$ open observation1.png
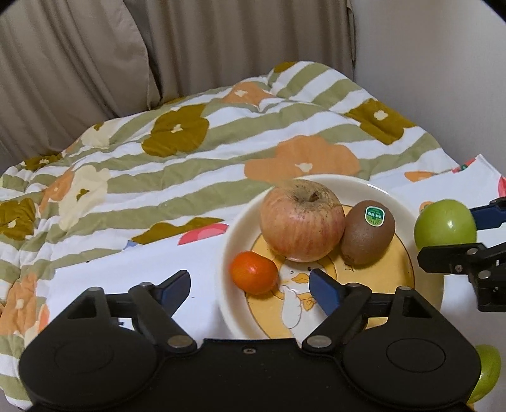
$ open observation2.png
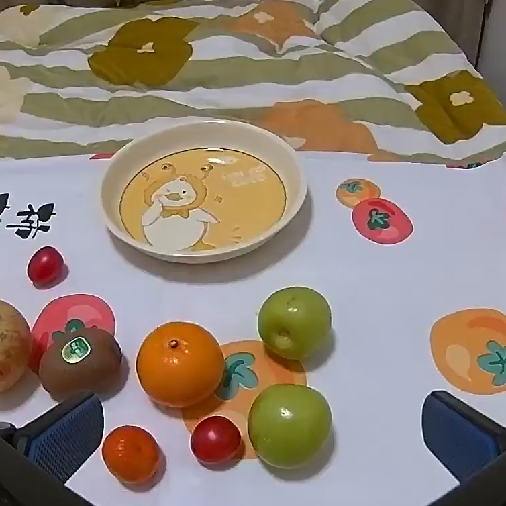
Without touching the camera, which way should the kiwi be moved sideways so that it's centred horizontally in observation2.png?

right

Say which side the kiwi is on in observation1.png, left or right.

right

